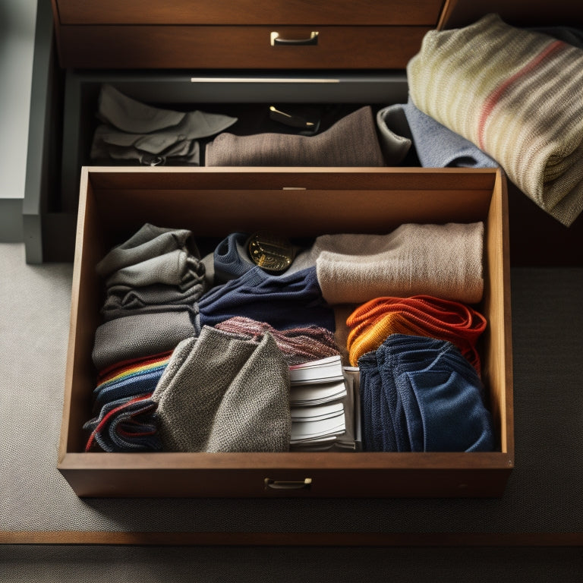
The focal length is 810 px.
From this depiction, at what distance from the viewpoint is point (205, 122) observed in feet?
5.47

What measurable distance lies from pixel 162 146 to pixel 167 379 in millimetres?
575

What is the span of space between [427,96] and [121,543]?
94cm

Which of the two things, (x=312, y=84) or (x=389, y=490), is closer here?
(x=389, y=490)

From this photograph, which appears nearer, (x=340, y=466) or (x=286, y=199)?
(x=340, y=466)

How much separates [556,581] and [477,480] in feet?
0.70

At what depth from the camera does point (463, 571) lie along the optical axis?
128 centimetres

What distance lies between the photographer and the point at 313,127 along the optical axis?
1669 mm

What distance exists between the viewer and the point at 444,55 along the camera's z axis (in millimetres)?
1458

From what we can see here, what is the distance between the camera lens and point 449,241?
1.41m

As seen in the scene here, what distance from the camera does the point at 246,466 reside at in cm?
117

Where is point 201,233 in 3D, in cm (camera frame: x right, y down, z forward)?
(-17, -11, 155)

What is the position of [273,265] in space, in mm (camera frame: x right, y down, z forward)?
(-32, -47, 1457)

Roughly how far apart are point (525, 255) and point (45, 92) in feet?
3.28

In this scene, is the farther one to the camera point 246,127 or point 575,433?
point 246,127

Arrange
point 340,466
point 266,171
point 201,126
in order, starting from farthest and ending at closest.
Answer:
1. point 201,126
2. point 266,171
3. point 340,466

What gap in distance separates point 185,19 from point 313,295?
0.62 metres

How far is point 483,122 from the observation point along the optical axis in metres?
1.39

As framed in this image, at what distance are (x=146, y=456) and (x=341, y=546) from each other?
359 mm

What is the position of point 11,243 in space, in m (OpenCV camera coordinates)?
(-0.55, -0.09, 1.59)

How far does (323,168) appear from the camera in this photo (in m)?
1.40

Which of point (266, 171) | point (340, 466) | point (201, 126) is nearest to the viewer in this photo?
point (340, 466)

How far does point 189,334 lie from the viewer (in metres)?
1.34
